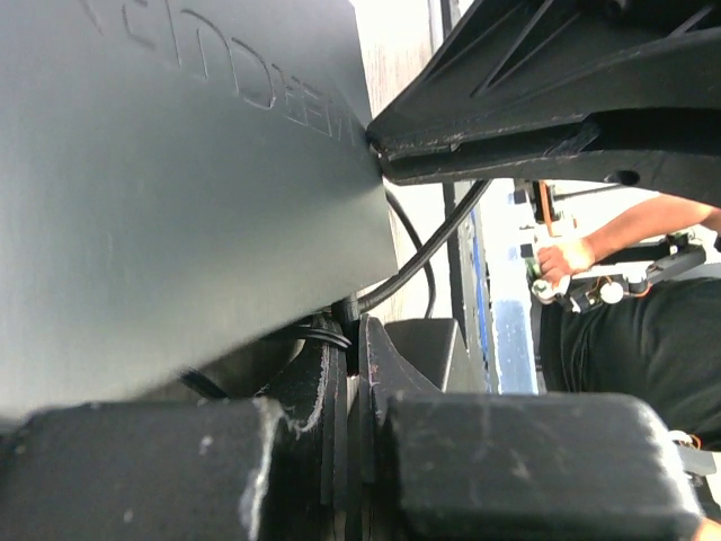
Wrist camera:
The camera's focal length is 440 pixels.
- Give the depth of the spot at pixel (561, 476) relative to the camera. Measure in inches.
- Close to 1.2 in.
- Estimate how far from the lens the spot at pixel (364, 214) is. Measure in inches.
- 5.5 in or so.
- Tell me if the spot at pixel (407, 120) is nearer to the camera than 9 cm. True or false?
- False
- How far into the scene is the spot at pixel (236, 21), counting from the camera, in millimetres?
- Maybe 86 mm.
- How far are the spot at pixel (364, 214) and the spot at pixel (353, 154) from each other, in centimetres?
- Roughly 1.9 cm.
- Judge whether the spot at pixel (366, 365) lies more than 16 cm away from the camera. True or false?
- False
